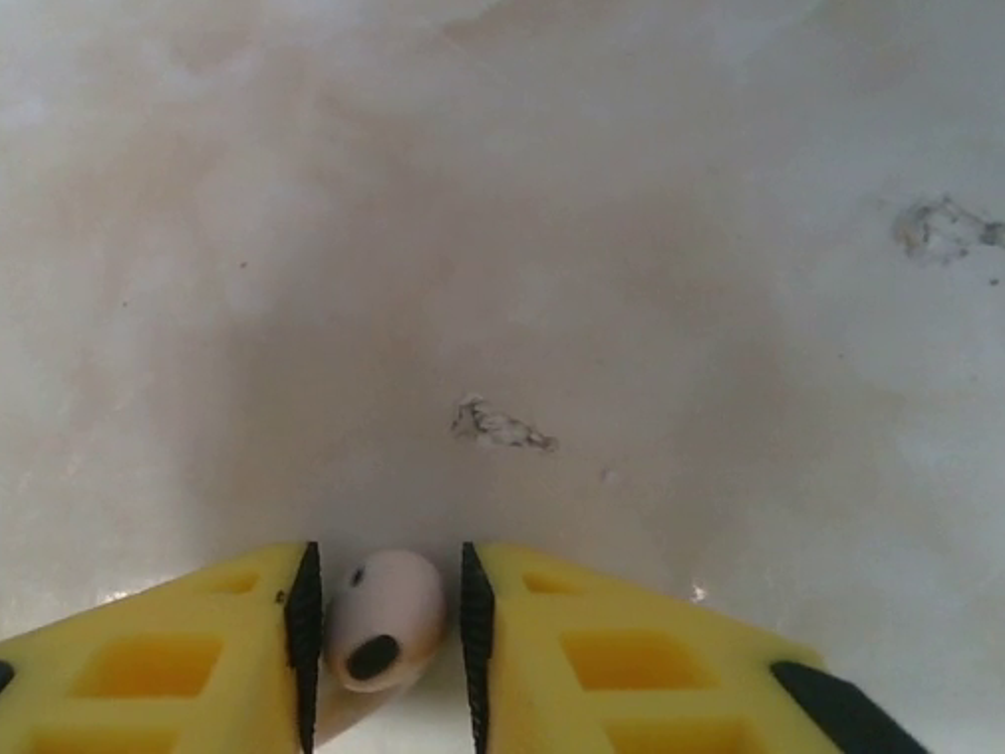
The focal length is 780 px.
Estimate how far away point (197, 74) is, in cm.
8.9
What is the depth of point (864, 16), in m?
0.080
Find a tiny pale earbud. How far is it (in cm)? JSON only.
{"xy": [384, 616], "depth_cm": 8.4}
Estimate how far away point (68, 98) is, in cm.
9.0
